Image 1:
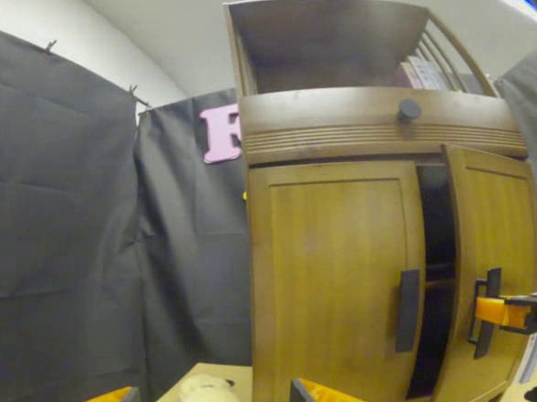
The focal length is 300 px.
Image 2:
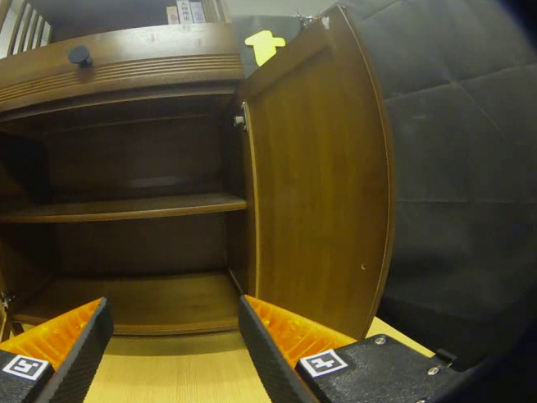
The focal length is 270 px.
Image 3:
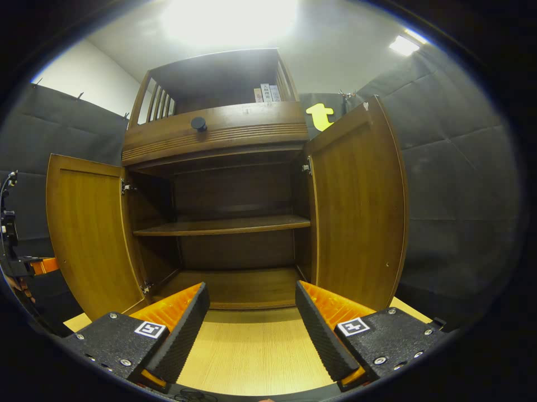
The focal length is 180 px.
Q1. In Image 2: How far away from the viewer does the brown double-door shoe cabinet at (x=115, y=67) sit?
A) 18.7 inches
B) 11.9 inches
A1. B

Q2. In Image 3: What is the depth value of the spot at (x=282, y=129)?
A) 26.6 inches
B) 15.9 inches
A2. B

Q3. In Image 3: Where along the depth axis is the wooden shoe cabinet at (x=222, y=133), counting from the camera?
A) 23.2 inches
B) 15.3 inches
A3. B

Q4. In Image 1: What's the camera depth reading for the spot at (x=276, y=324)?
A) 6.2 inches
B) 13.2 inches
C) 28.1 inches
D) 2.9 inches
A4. B

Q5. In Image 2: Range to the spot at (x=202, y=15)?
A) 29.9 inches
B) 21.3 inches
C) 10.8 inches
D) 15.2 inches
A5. B

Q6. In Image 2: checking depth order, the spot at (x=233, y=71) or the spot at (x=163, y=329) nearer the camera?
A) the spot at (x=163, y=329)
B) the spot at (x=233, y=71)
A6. B

